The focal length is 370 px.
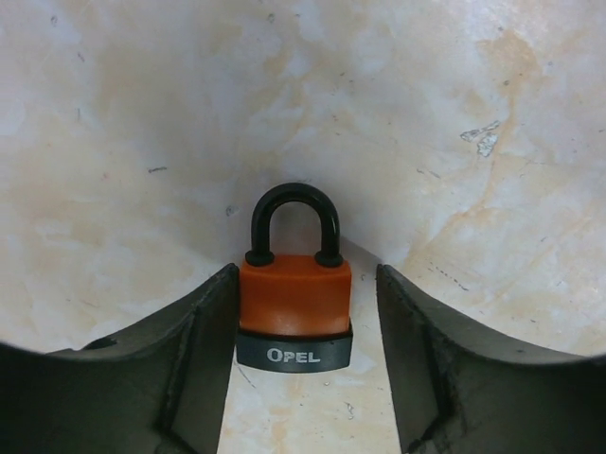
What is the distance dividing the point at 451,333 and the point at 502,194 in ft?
0.248

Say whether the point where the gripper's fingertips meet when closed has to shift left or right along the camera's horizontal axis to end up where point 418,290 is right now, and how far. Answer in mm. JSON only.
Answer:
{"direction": "right", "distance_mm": 33}

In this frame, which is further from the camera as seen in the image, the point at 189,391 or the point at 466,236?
the point at 466,236

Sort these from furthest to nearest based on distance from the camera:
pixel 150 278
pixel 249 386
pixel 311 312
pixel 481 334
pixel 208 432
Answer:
pixel 249 386, pixel 150 278, pixel 311 312, pixel 208 432, pixel 481 334

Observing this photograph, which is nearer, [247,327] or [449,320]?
[449,320]

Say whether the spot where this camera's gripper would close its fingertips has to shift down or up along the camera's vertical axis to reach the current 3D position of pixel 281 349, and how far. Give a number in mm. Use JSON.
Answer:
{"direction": "down", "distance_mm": 25}

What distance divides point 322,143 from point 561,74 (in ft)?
0.262

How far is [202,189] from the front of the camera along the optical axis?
14.0 cm

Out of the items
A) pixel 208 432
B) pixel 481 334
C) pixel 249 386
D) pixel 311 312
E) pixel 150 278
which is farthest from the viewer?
pixel 249 386

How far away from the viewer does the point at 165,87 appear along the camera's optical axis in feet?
0.411

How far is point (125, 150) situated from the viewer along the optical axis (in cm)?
13.5

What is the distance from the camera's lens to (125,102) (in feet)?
0.420

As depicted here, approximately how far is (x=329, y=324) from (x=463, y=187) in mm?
70

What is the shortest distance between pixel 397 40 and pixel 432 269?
3.38 inches

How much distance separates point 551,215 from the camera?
137 millimetres

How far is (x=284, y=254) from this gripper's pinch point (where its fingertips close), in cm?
1.4

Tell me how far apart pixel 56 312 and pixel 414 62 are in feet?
0.602

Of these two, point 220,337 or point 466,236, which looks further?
point 466,236

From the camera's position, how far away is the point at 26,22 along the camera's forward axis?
0.391ft

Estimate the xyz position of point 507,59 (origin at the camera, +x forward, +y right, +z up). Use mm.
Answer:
(116, 64, 54)

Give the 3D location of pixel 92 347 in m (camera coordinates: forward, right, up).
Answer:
(0.072, -0.043, -0.024)

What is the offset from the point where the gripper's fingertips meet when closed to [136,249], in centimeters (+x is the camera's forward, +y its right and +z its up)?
(0.3, -7.2, 1.0)

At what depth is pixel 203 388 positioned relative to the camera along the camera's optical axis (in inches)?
3.79

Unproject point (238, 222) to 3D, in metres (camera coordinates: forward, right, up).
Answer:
(0.145, -0.027, 0.002)

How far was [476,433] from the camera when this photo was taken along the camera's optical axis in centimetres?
6.5

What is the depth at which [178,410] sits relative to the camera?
0.078 metres

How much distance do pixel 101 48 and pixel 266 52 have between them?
5.5cm
